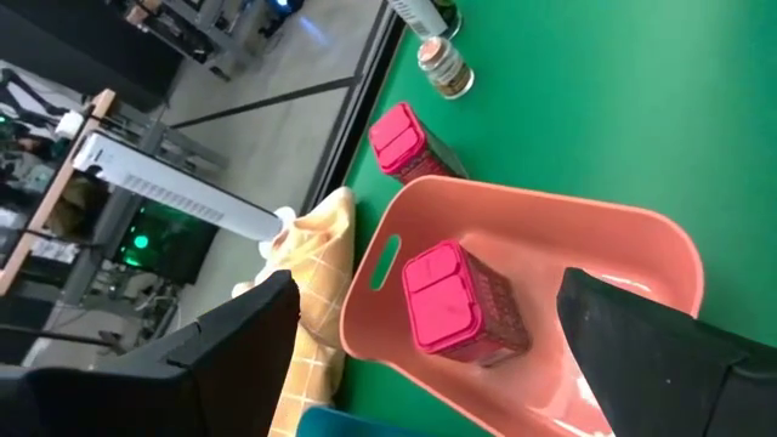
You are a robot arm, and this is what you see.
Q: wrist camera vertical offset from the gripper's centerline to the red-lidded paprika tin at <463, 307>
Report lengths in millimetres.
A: 71 mm down
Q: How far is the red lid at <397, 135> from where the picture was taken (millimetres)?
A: Approximately 341 mm
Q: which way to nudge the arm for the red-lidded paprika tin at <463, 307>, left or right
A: Right
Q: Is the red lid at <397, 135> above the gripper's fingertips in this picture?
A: Yes
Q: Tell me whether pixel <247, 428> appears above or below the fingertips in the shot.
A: Below
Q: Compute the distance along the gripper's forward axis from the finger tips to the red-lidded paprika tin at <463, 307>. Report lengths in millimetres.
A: Approximately 105 mm
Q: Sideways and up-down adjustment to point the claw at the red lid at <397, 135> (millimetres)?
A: 6 mm left, 10 mm up
